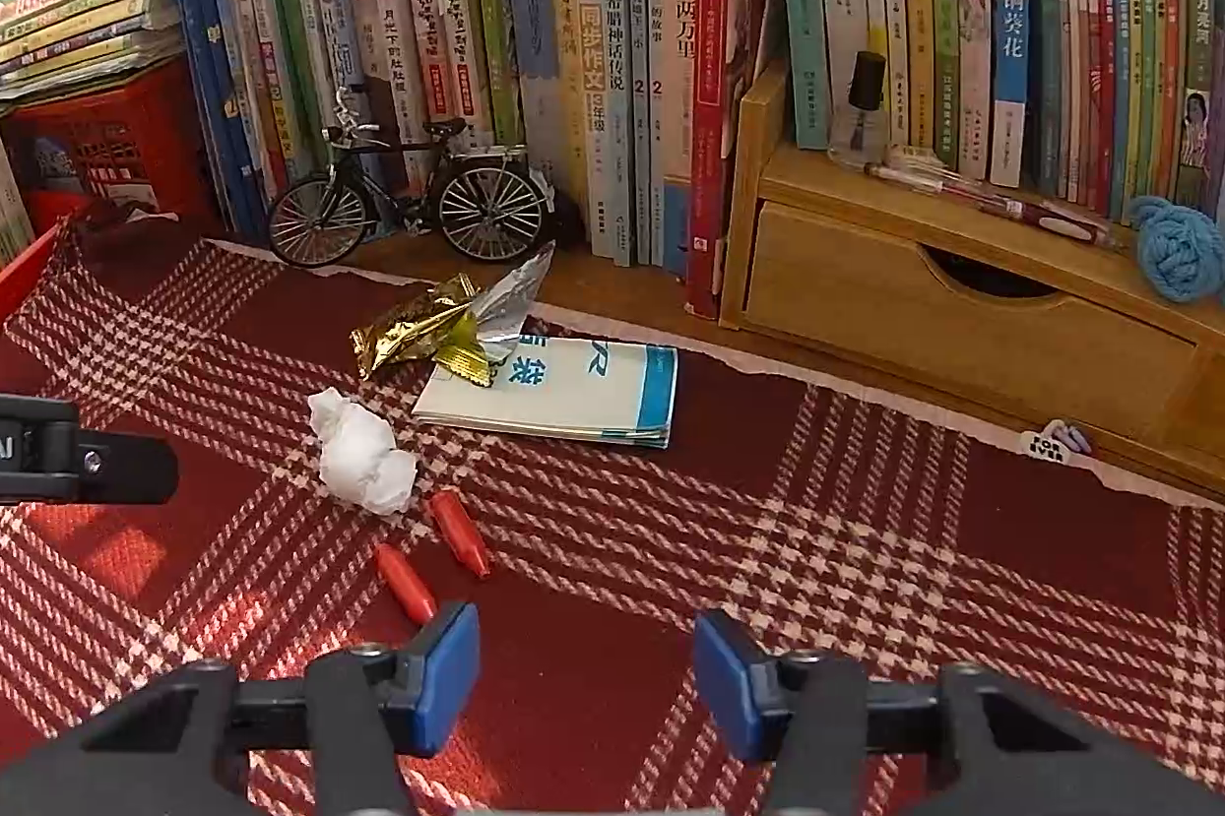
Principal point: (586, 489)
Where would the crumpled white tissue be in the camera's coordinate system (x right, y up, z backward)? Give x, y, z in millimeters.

-94, -6, -293

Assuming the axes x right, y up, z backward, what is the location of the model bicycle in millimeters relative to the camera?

-113, 158, -442

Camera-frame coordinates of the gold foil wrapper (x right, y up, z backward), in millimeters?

-73, 54, -359

